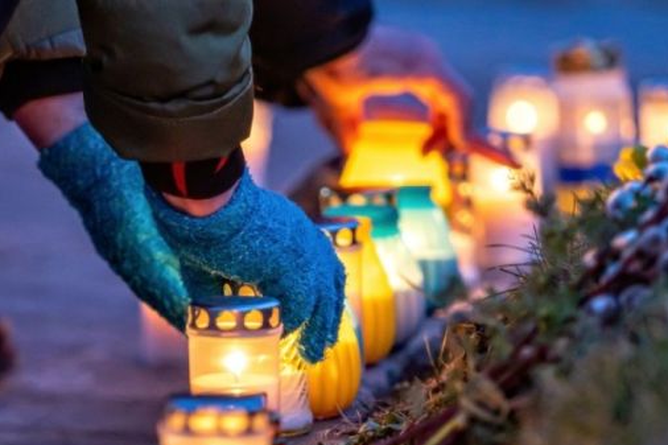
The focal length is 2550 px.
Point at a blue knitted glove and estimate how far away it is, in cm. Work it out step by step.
Location: (116, 217)
Edges: (66, 135), (182, 328)
Apparent span = √((182 - 66)² + (328 - 135)²) = 225 px
Actual span ≈ 16.9 cm
Distance = focal length × actual span / apparent span = 2550 × 16.9 / 225 = 191.5 cm
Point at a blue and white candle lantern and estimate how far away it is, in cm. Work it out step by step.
Location: (590, 114)
Edges: (584, 190), (594, 42)
Apparent span = √((594 - 584)² + (190 - 42)²) = 148 px
Actual span ≈ 16.6 cm
Distance = focal length × actual span / apparent span = 2550 × 16.6 / 148 = 286.0 cm
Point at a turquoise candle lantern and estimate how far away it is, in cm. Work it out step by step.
Location: (387, 252)
Edges: (358, 192), (420, 326)
Apparent span = √((420 - 358)² + (326 - 192)²) = 148 px
Actual span ≈ 11.9 cm
Distance = focal length × actual span / apparent span = 2550 × 11.9 / 148 = 205.0 cm
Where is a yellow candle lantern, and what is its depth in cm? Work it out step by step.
Location: (345, 350)
Edges: (332, 416), (350, 218)
Apparent span = √((350 - 332)² + (416 - 218)²) = 199 px
Actual span ≈ 14.4 cm
Distance = focal length × actual span / apparent span = 2550 × 14.4 / 199 = 184.5 cm
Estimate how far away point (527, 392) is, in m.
1.485
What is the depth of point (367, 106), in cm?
229.9
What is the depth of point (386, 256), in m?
2.029
